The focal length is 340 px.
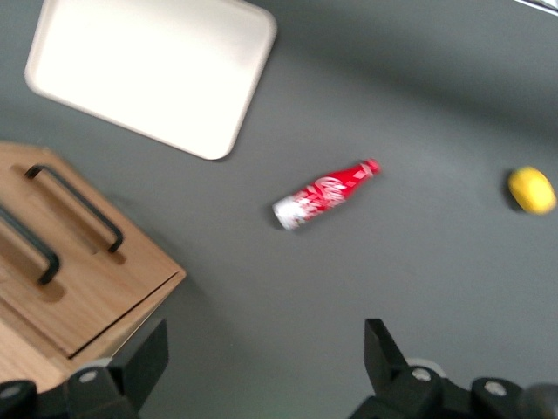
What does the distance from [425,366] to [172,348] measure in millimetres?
638

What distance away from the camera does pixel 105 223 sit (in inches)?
19.67

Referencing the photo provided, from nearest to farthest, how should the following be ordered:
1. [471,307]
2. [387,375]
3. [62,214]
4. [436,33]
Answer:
[387,375] < [62,214] < [436,33] < [471,307]

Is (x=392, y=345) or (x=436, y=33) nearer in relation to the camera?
(x=392, y=345)

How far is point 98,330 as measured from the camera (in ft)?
1.175

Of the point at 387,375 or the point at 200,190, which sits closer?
the point at 387,375

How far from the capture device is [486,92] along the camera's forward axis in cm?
58.5

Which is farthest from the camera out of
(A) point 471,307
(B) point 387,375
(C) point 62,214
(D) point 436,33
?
(A) point 471,307

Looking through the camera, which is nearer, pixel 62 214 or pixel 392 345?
pixel 392 345

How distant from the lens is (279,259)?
24.43 inches

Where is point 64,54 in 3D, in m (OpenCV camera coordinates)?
(-0.384, -0.274, 0.585)

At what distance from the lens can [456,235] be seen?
0.612 meters

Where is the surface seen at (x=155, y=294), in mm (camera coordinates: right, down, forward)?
(-189, 125, 496)

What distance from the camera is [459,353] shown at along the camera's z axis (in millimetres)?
636

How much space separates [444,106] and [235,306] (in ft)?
1.715

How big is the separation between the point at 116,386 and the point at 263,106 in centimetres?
55.0

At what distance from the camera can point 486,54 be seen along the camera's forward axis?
1.899 ft

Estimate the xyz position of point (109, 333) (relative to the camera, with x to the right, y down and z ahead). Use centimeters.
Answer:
(-19.3, 13.7, 37.0)

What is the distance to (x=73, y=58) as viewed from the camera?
1.923ft

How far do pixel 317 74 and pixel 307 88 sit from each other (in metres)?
0.030

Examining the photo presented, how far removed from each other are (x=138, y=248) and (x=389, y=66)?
0.532m

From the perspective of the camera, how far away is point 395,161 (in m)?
0.599

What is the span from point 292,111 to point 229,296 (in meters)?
0.357
